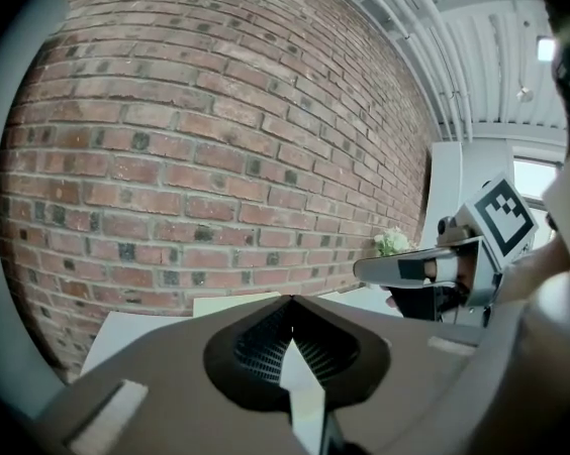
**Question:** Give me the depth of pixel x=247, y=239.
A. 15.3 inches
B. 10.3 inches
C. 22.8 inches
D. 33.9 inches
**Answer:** A. 15.3 inches

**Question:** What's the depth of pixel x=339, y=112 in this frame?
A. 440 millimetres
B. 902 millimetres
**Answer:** A. 440 millimetres

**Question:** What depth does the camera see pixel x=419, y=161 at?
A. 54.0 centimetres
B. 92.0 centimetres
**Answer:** B. 92.0 centimetres

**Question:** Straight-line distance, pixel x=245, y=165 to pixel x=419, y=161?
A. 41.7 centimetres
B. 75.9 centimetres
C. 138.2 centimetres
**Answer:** C. 138.2 centimetres

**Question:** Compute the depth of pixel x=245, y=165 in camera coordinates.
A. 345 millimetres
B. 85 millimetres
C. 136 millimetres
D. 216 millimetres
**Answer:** A. 345 millimetres

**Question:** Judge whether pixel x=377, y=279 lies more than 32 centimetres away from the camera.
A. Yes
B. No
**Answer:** B. No

